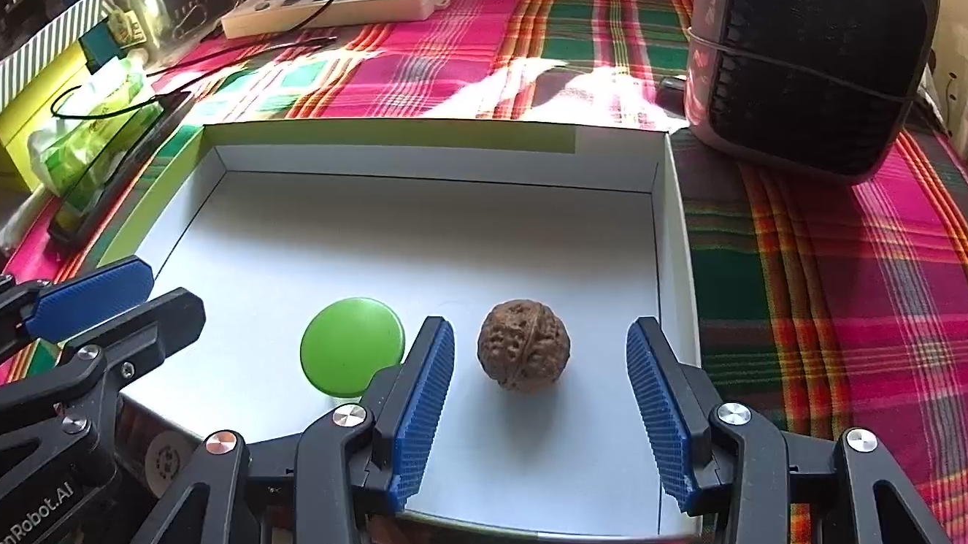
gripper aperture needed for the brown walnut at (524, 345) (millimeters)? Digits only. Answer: 28
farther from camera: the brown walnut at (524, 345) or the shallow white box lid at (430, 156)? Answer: shallow white box lid
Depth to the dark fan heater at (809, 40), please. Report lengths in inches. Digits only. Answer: 6.0
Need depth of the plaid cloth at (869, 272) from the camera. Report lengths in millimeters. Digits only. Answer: 167
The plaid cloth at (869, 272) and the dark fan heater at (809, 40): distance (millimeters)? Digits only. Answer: 109
